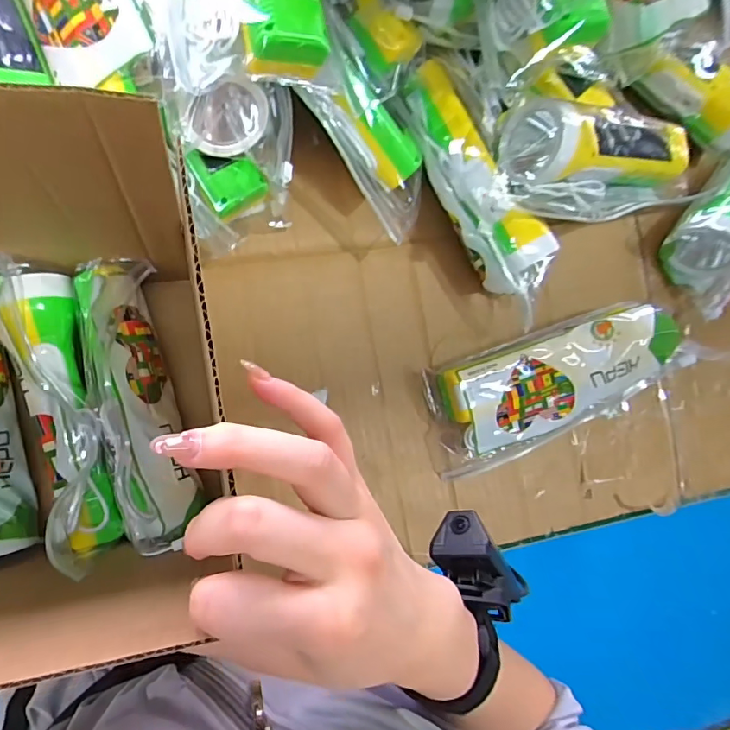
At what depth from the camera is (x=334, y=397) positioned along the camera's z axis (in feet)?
1.227

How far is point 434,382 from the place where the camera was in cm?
38.8

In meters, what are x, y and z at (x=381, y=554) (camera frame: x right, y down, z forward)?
(0.005, 0.069, 0.173)

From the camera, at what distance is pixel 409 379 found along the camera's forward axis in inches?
15.76

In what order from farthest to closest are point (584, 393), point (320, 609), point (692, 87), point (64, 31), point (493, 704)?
point (692, 87) > point (584, 393) > point (493, 704) > point (64, 31) > point (320, 609)

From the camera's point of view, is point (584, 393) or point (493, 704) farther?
point (584, 393)

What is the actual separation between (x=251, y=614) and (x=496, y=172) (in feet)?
1.068

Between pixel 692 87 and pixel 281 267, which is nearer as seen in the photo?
pixel 281 267

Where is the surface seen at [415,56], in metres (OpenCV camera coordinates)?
(0.030, -0.209, 0.374)

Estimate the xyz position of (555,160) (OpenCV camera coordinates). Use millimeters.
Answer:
(121, -131, 363)

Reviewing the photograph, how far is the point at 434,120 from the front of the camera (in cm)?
38.6

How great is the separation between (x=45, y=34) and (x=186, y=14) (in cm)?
8.5

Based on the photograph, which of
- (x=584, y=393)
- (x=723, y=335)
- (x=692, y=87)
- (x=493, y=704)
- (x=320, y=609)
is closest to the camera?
(x=320, y=609)

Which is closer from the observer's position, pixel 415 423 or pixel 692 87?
pixel 415 423

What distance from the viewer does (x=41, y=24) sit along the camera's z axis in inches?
10.85

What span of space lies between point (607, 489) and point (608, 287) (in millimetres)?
175

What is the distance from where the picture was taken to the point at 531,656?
1952 mm

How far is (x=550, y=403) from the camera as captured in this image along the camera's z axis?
397mm

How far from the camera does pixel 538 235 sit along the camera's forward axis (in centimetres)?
37.5

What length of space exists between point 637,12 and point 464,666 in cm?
41.4

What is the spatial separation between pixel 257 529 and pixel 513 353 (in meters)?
0.287

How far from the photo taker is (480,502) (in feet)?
1.382

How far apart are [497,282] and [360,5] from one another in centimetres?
19.7
